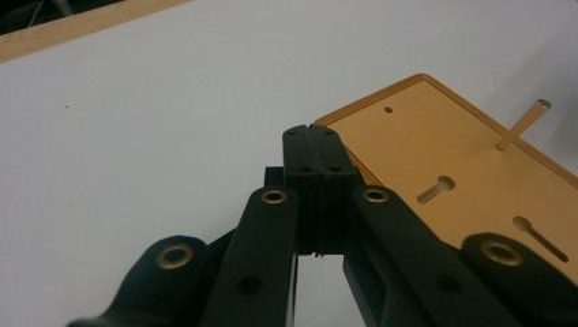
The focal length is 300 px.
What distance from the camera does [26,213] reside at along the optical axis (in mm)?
183

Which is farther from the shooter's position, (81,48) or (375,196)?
(81,48)

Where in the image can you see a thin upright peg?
(522, 124)

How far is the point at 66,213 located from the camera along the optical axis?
7.26 inches

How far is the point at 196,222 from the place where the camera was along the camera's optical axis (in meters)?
0.185

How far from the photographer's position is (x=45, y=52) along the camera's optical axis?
11.18 inches

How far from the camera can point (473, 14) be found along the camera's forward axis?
0.363 metres

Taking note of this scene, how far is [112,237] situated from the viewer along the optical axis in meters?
0.177

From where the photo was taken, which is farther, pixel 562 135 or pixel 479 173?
pixel 562 135

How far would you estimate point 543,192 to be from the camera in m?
0.191

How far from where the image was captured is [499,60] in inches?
12.08

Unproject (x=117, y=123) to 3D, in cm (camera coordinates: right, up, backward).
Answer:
(-13.5, 3.2, -23.2)

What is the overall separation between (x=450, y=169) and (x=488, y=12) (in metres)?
0.292

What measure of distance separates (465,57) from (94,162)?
0.354 meters

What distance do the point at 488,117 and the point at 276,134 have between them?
6.58 inches

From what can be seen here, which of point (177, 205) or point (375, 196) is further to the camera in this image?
point (177, 205)

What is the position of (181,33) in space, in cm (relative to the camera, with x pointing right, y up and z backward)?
(-11.3, 13.8, -31.1)

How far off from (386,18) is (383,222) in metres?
0.350
